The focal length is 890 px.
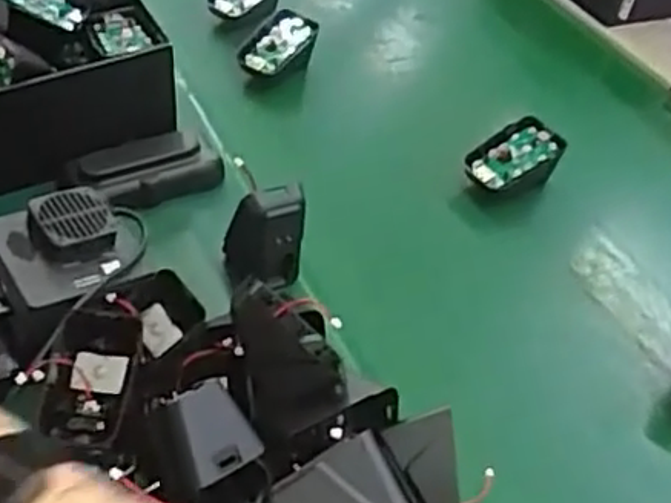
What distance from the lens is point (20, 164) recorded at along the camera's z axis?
57.4 centimetres

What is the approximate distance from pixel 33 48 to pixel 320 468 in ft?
1.152

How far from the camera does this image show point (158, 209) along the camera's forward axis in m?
0.595

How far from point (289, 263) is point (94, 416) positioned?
6.27 inches

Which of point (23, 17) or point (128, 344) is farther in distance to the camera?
point (23, 17)

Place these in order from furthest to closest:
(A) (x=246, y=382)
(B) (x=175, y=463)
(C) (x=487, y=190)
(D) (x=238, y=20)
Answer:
1. (D) (x=238, y=20)
2. (C) (x=487, y=190)
3. (A) (x=246, y=382)
4. (B) (x=175, y=463)

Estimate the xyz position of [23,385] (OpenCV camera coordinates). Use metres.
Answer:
(-0.157, 0.068, 0.439)

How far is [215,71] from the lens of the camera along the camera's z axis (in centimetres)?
74.4

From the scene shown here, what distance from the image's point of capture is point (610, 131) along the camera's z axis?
2.820ft

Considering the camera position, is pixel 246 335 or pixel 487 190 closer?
pixel 246 335

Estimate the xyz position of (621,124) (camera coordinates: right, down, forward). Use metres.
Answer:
(0.264, -0.119, 0.849)

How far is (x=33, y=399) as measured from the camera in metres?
0.443

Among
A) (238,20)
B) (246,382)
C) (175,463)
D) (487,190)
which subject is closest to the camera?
(175,463)

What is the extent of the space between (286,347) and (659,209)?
1.547 ft

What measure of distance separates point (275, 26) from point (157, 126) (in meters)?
0.173

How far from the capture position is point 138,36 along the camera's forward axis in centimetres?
60.8

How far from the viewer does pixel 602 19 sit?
868 millimetres

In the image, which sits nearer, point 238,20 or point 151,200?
point 151,200

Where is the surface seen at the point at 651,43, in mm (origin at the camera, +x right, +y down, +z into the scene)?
(298, -198, 864)

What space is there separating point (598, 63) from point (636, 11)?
6.3 cm

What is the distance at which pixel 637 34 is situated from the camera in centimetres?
86.9

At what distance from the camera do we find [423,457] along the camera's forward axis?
0.443 m

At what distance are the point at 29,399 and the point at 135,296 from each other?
3.38 inches
